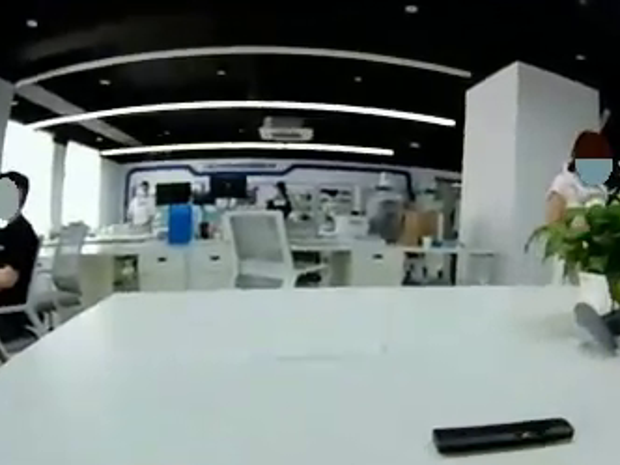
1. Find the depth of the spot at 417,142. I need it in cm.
491.0 centimetres
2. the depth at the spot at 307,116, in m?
5.022 metres
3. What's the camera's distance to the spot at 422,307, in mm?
918 millimetres
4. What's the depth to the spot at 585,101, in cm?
258.0 centimetres
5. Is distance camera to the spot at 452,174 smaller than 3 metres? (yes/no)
no
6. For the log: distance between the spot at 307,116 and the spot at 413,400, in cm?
490.0 centimetres
